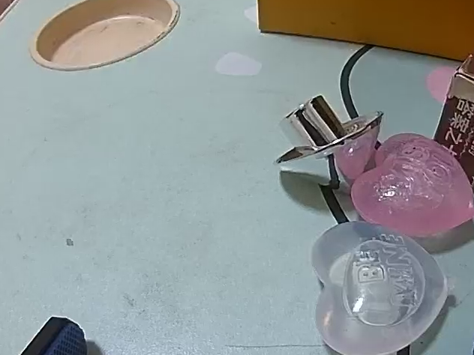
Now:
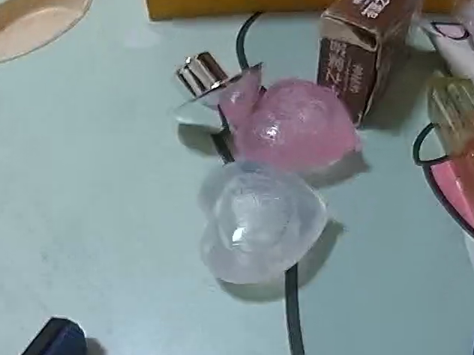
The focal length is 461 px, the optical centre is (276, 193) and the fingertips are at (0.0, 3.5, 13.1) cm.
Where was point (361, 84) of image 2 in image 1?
out of view
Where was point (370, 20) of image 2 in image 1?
out of view
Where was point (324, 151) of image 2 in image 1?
[443, 219]
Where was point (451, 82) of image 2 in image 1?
out of view
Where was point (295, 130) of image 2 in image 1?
[417, 194]
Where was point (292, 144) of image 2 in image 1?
[413, 208]
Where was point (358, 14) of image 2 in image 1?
out of view
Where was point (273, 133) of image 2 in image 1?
[393, 194]
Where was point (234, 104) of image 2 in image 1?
[351, 156]
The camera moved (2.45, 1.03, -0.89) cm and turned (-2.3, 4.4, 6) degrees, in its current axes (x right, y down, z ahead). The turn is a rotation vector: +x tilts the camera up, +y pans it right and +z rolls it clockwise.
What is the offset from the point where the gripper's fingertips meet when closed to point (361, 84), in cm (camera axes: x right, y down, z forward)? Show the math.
In image 1: out of view, so can't triangulate
Depth ≈ 14.7 cm
Right of the camera ≈ 2.8 cm
Down from the camera ≈ -3.6 cm
From the fingertips = (right, down, depth) - fingertips = (2.8, -3.6, 14.7) - (0.0, 3.5, 13.1) = (2.8, -7.1, 1.6) cm
Between the fingers? no
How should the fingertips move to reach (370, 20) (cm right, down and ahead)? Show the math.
In image 1: out of view, so can't triangulate
Depth ≈ 13.5 cm
Right of the camera ≈ 3.0 cm
Down from the camera ≈ -5.4 cm
From the fingertips = (right, down, depth) - fingertips = (3.0, -5.4, 13.5) - (0.0, 3.5, 13.1) = (3.0, -8.9, 0.4) cm
Between the fingers? no
